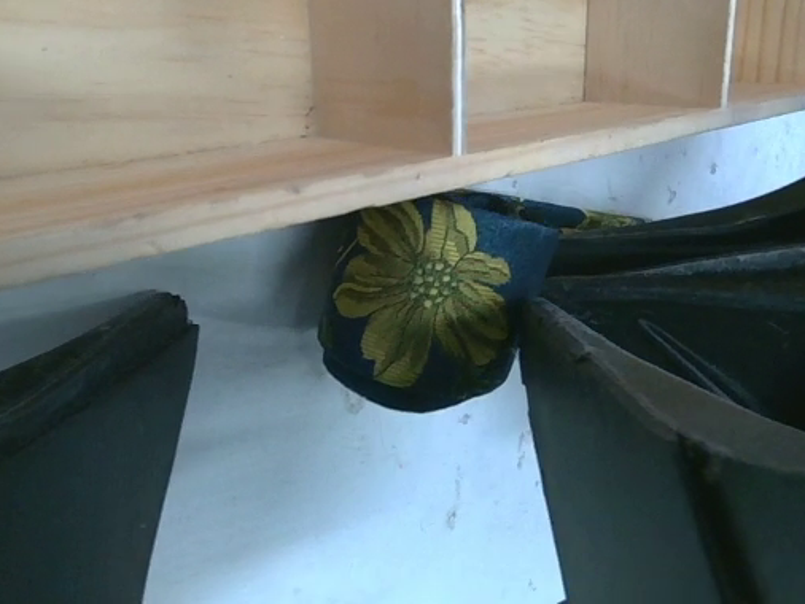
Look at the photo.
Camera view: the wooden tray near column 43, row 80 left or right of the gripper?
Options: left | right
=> left
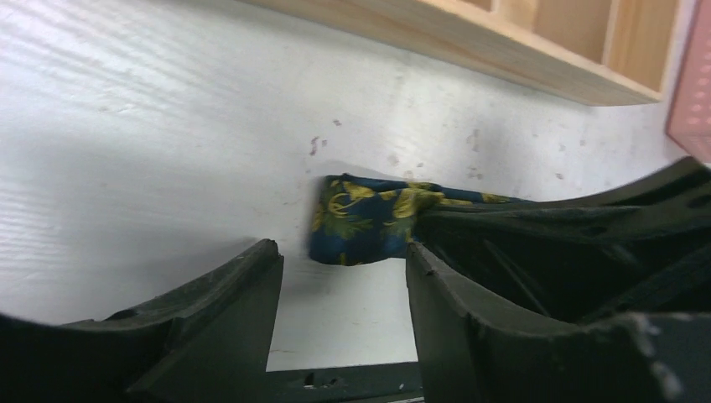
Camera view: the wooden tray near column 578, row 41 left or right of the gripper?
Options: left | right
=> right
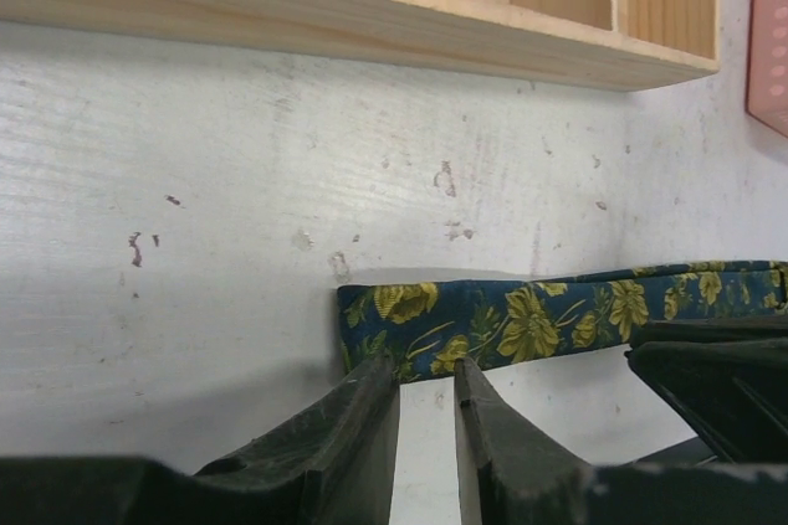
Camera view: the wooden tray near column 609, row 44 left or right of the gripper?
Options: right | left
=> right
